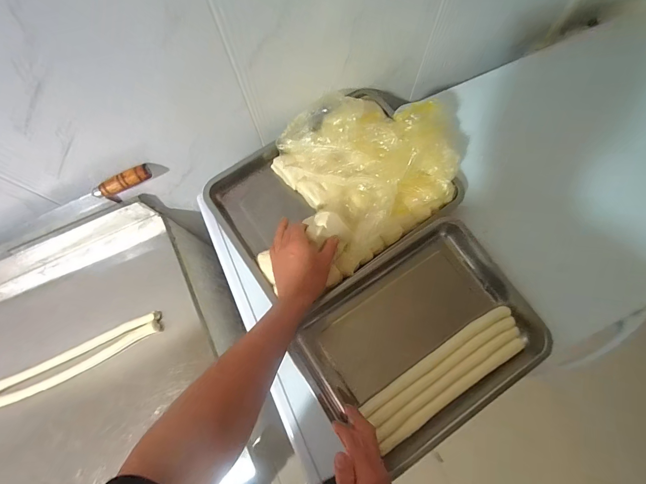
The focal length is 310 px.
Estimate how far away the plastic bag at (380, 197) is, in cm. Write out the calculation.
Endpoints: (301, 196), (446, 104)
Physical span ≈ 31.7 cm
Span in pixels = sqrt((446 - 301)^2 + (196 - 104)^2) = 172 px
Distance = focal length * physical span / span in pixels = 310 * 31.7 / 172 = 57.1 cm
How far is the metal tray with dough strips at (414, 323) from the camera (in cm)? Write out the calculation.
Endpoints: (327, 419), (505, 275)
Physical span ≈ 41.3 cm
Span in pixels = sqrt((505 - 327)^2 + (419 - 275)^2) = 229 px
Distance = focal length * physical span / span in pixels = 310 * 41.3 / 229 = 55.9 cm
